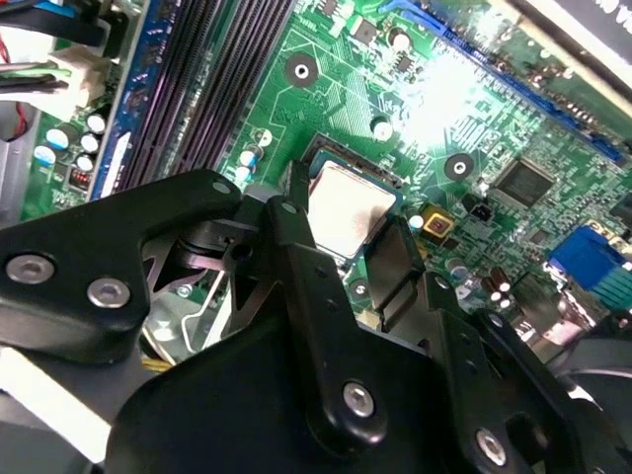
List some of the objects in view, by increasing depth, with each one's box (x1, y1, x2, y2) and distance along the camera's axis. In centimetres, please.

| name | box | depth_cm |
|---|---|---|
| white cable connector | [26, 45, 111, 121] | 12.6 |
| green motherboard | [24, 0, 632, 278] | 16.4 |
| green motherboard | [22, 91, 112, 220] | 16.7 |

